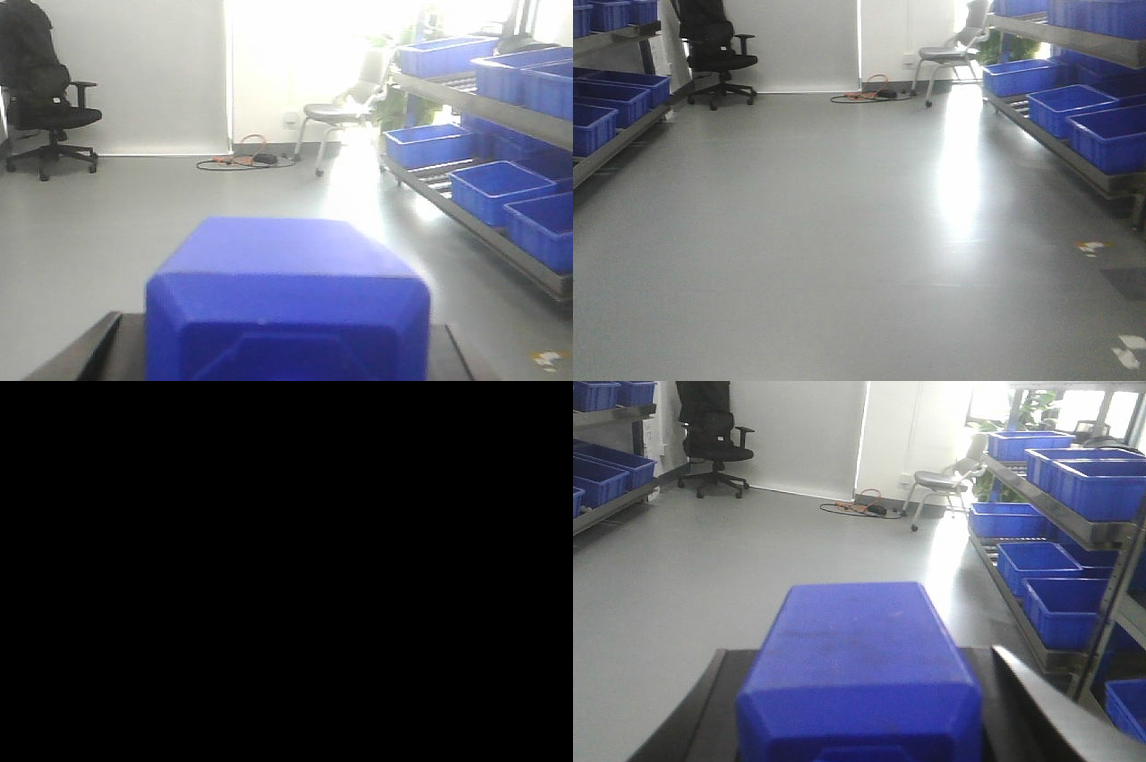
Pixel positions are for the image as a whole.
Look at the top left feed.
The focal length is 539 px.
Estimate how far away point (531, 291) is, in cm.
215.7
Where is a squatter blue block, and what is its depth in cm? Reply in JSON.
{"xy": [285, 317], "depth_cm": 7.4}
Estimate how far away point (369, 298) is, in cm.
7.7
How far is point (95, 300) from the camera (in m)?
2.048
